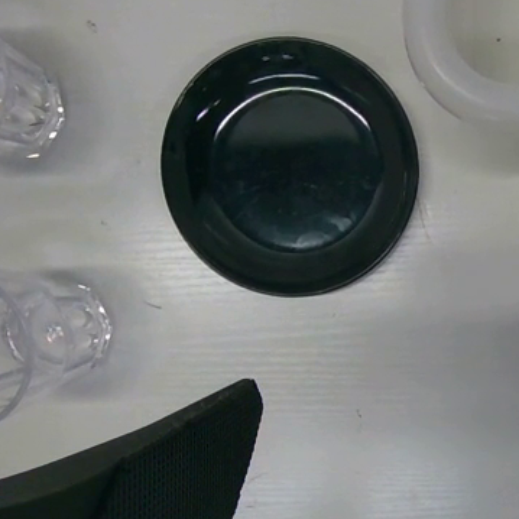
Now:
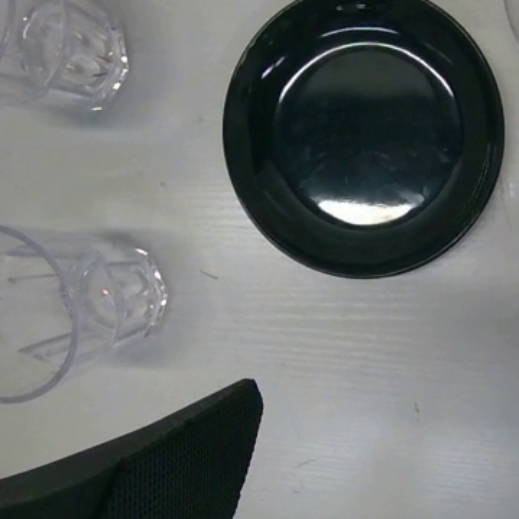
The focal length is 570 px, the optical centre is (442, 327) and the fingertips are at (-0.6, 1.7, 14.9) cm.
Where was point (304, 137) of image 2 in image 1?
[238, 173]
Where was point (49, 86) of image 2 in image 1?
out of view
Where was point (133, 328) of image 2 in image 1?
[79, 361]
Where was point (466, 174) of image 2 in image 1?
[387, 198]
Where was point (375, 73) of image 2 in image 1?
[300, 114]
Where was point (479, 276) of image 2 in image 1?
[407, 290]
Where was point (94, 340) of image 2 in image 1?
[41, 374]
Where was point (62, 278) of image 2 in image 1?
[14, 314]
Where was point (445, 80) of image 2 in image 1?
[363, 117]
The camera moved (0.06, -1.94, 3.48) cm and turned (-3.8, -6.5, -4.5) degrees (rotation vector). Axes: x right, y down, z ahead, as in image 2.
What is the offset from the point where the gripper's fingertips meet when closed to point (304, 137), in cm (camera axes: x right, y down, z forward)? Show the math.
Same point in image 1: (238, 173)
Lens distortion: small
Corrected for the turn = (238, 173) rotated by (3.8, 6.5, 4.5) degrees = (319, 124)
Disparity in x = 319 - 304 = 15 px
Pixels from centre = 319 - 442 = -123 px
Depth = (focal length · move right - pixels from centre · move ahead) / disparity = (570 · 0.06 - (-123) · 3.48) / 15 = (34.2 - (-428.04)) / 15 = 462.24 / 15 = 30.8 cm
Right of the camera = (x - centre x) · depth / focal length = (304 - 442) · 30.8 / 570 = -7.5 cm
Down from the camera = (y - centre y) · depth / focal length = (137 - 327) · 30.8 / 570 = -10.3 cm
Offset = (right, down, depth) - fingertips = (-7.5, -10.3, 30.8) - (-0.6, 1.7, 14.9) = (-6.9, -12.0, 15.9) cm
Would closing now pinch that exact spot? no
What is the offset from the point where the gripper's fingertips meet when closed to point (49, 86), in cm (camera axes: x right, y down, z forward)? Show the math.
Same point in image 1: out of view, so can't triangulate
Depth ≈ 27.9 cm
Right of the camera ≈ -19.5 cm
Down from the camera ≈ -12.0 cm
Offset = (right, down, depth) - fingertips = (-19.5, -12.0, 27.9) - (-0.6, 1.7, 14.9) = (-18.9, -13.7, 13.0) cm
Would closing now pinch that exact spot? no
